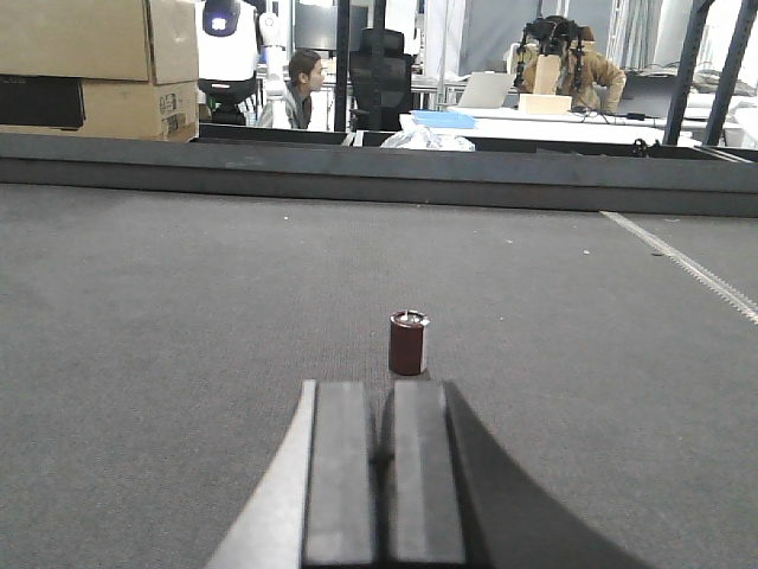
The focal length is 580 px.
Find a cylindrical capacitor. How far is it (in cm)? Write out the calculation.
Pixel: (409, 343)
Edge pixels: (390, 341), (423, 343)
Size in pixels = sqrt((423 - 390)**2 + (343 - 341)**2) = 33 px
Physical size ~ 2.5 cm
Distance = focal length * physical size / size in pixels = 580 * 2.5 / 33 = 43.9 cm
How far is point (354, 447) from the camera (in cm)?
9.2
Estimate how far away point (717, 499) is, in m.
0.338
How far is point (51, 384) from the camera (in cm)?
42.5
